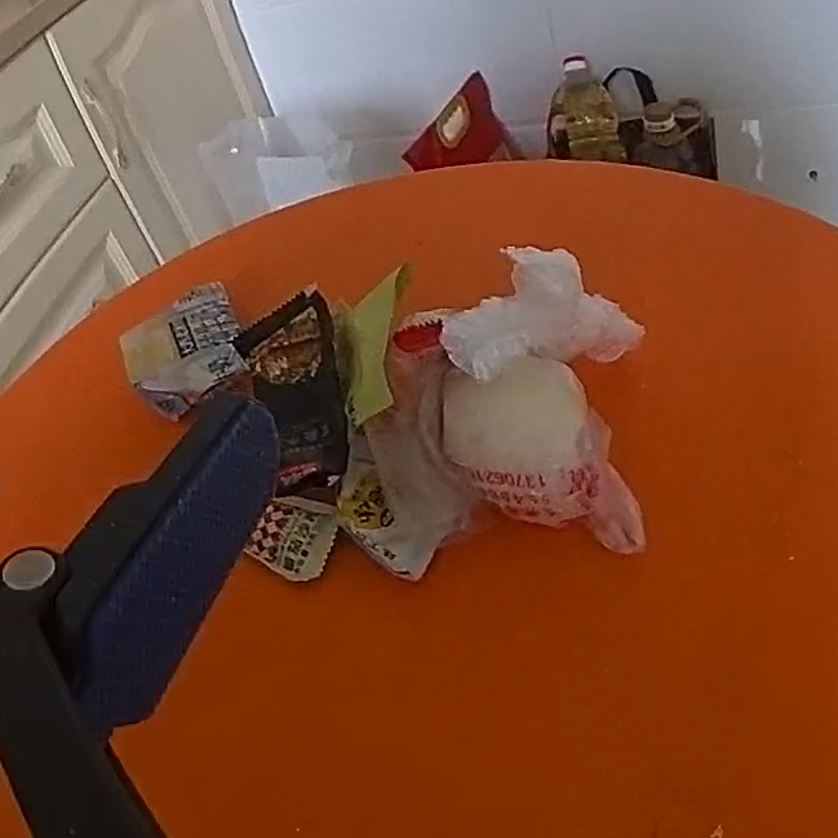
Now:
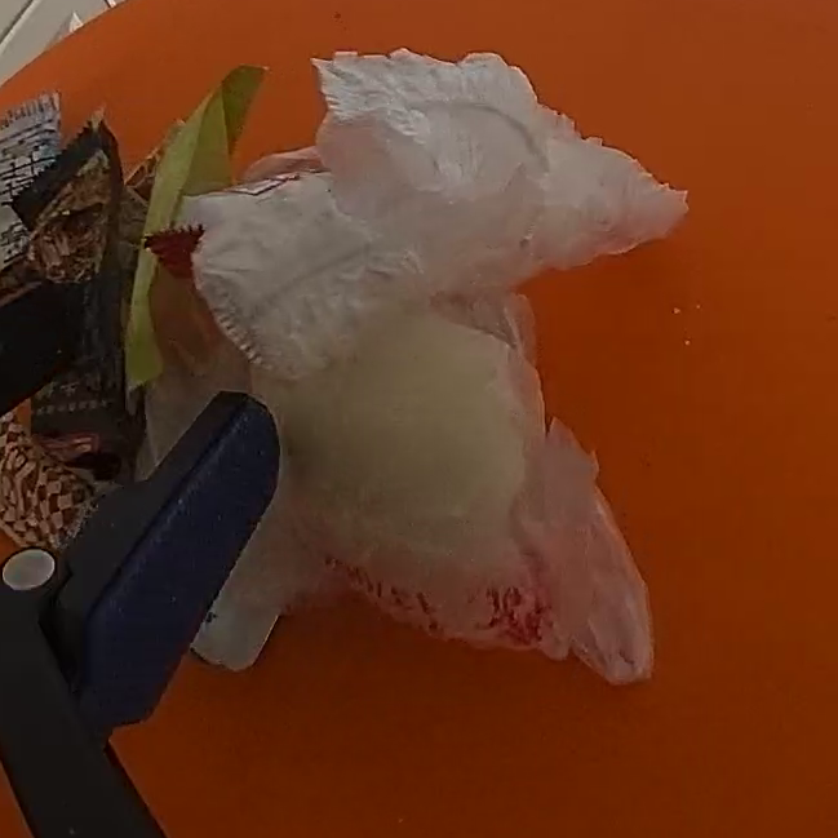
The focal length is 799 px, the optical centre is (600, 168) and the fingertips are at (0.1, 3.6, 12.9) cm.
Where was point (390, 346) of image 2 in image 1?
[520, 369]
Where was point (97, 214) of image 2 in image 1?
[309, 344]
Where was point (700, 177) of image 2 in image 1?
[654, 324]
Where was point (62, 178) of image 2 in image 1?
[275, 325]
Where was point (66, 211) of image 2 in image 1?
[283, 343]
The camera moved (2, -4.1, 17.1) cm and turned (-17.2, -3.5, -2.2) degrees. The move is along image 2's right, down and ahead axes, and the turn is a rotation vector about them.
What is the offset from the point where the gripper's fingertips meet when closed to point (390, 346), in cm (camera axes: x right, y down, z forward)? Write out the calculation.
Match in image 1: (520, 369)
Lens distortion: small
Corrected for the turn = (520, 369) rotated by (17.2, 3.5, 2.2) degrees = (568, 123)
Disparity in y = 123 - 346 = -223 px
Pixels from centre = 123 - 168 = -45 px
Depth = (focal length * move down - pixels from centre * move ahead) / disparity = (799 * (-4.1) - (-45) * 17.1) / (-223) = (-3275.9 - (-769.5)) / (-223) = -2506.4 / (-223) = 11.2 cm
Right of the camera ≈ -3.1 cm
Down from the camera ≈ 2.6 cm
Offset = (right, down, depth) - fingertips = (-3.1, 2.6, 11.2) - (0.1, 3.6, 12.9) = (-3.2, -1.0, -1.7) cm
Between the fingers? maybe
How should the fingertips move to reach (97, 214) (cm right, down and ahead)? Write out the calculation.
Match in image 1: (309, 344)
Lens distortion: too large to triangulate
Depth by eye ≈ 17.5 cm
Right of the camera ≈ -12.9 cm
Down from the camera ≈ 1.2 cm
Offset = (right, down, depth) - fingertips = (-12.9, 1.2, 17.5) - (0.1, 3.6, 12.9) = (-13.0, -2.4, 4.6) cm
Between the fingers? no
